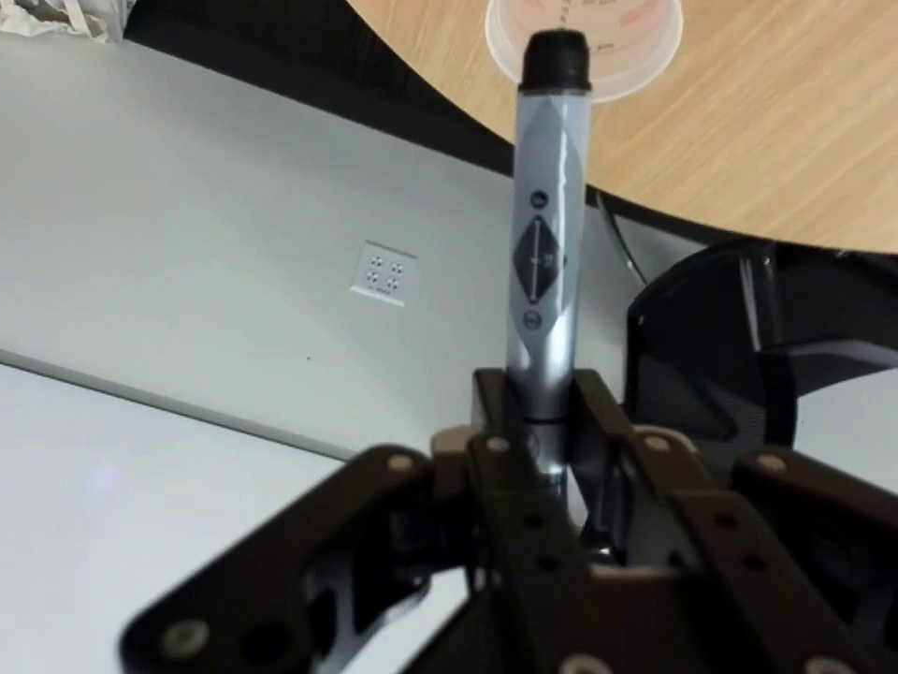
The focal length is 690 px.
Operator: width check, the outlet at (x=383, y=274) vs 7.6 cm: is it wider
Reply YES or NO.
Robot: YES
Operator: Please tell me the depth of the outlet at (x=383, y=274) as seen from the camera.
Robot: 139.2 cm
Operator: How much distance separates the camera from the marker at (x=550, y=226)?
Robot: 14.6 cm
